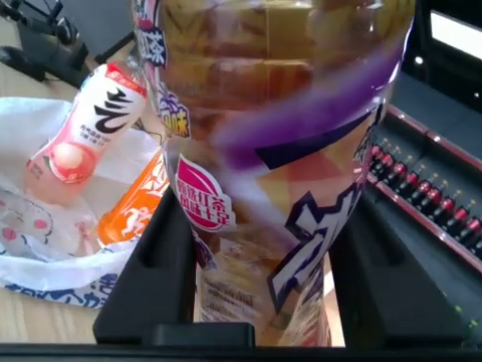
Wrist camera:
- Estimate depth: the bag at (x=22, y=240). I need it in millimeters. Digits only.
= 308
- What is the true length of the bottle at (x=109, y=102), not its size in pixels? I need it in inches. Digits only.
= 7.4
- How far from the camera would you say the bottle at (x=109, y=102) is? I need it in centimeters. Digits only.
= 35.1
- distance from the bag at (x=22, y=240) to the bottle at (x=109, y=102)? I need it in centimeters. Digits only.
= 16.2
